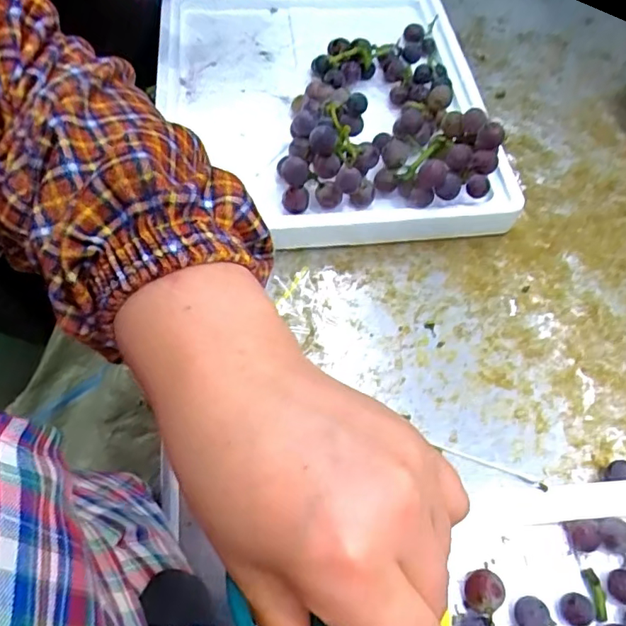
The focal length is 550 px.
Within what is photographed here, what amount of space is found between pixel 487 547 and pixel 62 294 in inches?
13.99

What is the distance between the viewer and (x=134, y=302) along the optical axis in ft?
0.63

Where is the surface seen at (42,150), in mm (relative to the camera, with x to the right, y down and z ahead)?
(-112, -67, 226)

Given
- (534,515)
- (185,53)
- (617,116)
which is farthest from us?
(185,53)

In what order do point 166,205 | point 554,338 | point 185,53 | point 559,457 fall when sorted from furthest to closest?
point 185,53
point 554,338
point 559,457
point 166,205

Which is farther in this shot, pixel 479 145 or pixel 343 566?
pixel 479 145

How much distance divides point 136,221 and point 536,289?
44.8 cm

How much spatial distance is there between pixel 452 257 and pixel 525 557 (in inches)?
11.32

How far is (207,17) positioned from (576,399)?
0.70m

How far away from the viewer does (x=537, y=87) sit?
68.5cm

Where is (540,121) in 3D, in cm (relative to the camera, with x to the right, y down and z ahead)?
(27.5, -23.1, 65.9)

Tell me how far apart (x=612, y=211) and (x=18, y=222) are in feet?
1.90

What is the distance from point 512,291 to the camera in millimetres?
541

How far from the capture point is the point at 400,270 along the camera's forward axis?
0.56 metres

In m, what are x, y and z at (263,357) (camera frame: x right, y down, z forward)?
(-0.016, 0.015, 0.181)

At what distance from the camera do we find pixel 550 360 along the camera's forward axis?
50.8 centimetres

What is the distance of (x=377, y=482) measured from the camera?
0.15 meters

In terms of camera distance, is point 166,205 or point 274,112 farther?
point 274,112

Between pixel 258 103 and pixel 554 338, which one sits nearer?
pixel 554 338

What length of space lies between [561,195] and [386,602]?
0.56m

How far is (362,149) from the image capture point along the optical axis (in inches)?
20.90

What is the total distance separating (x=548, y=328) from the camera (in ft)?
1.72

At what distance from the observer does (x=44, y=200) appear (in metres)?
0.21
